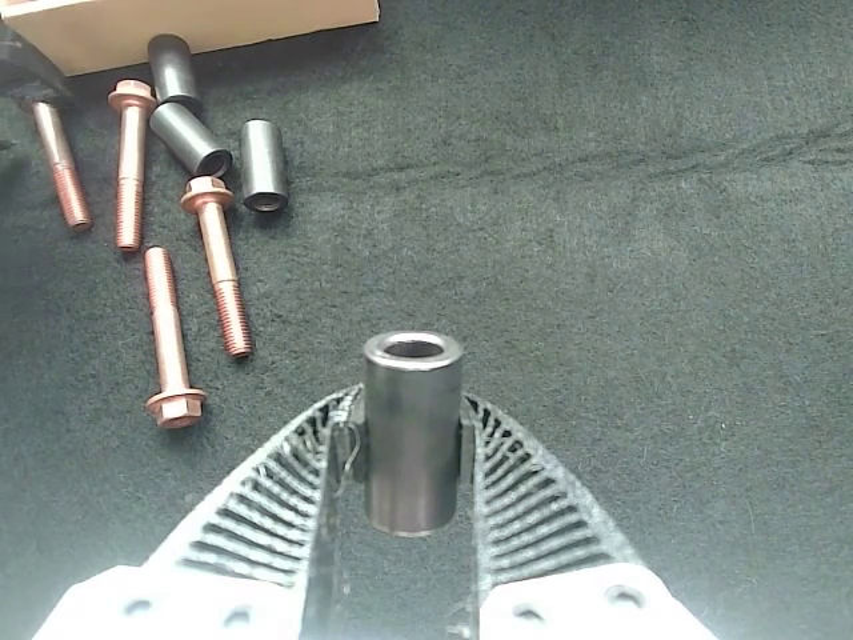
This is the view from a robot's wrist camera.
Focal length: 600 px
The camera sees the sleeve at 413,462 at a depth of 11 cm.
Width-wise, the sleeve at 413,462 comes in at 2 cm.
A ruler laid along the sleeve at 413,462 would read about 4 cm.
